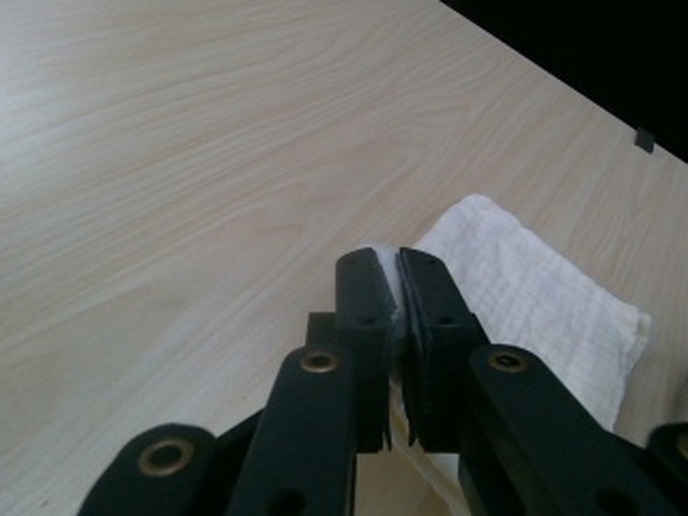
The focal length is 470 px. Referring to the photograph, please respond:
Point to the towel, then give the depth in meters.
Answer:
[542,306], 0.262 meters

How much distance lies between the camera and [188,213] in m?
0.243

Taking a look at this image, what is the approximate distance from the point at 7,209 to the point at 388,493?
0.688 ft

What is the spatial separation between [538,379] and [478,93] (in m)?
0.430

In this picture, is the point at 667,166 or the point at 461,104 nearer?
the point at 461,104

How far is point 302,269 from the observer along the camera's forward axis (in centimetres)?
24.5

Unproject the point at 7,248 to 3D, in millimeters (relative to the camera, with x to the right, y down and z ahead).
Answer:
(-146, -4, 200)

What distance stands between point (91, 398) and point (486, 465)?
15.8 cm

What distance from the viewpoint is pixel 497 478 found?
0.222 feet

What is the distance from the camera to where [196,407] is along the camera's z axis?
18.5 centimetres

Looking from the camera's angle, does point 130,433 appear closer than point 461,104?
Yes

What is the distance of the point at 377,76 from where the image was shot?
40.1 centimetres

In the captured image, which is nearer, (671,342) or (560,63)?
(671,342)

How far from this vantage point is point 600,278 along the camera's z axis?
1.059ft

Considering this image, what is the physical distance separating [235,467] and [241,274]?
172mm

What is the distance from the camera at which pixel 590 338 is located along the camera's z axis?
0.258 m

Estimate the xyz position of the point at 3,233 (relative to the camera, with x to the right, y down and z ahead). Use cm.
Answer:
(-15.0, -1.1, 20.4)

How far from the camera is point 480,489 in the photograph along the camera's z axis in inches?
2.75
